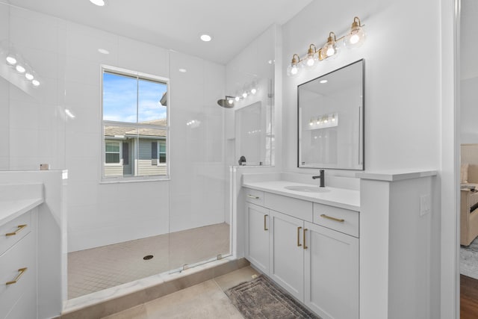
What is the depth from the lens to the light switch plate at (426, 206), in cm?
119.3
